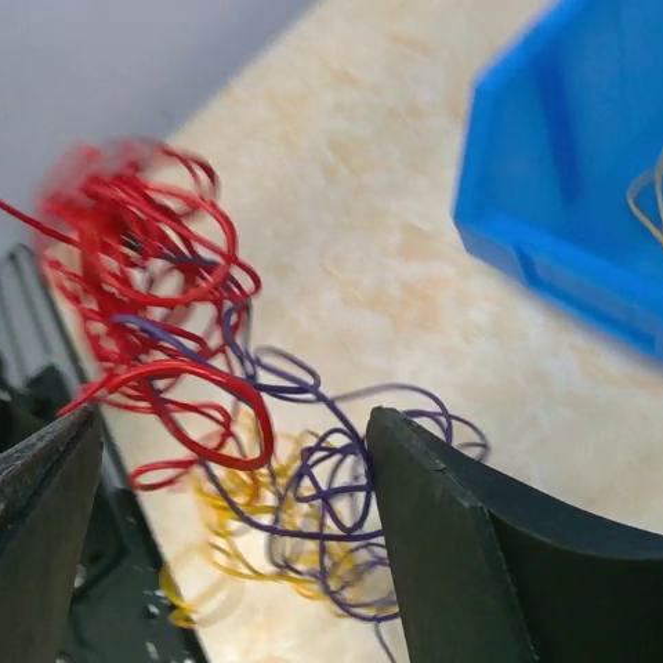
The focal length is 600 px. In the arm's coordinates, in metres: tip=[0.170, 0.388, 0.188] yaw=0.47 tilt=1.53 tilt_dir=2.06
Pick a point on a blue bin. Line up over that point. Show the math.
Blue bin: at (587, 93)
Going straight down, the gripper lands at: (430, 589)
Gap right in the picture ~ 0.135 m
Gap up in the picture ~ 0.196 m
Picture right, in the arm's axes = (cos(yaw), sin(yaw)) = (cos(0.47), sin(0.47)) = (0.892, 0.453)
Picture up, in the arm's axes = (-sin(yaw), cos(yaw)) = (-0.453, 0.892)
Move = gap right * picture right + gap up * picture up = 0.135 * (0.892, 0.453) + 0.196 * (-0.453, 0.892) = (0.032, 0.236) m
New position = tip + move = (0.170, 0.388) + (0.032, 0.236) = (0.202, 0.624) m
Distance to move = sqrt(0.032**2 + 0.236**2) = 0.238 m
Lined up before moving (within 0.02 m)? 0.238 >= 0.02, so no
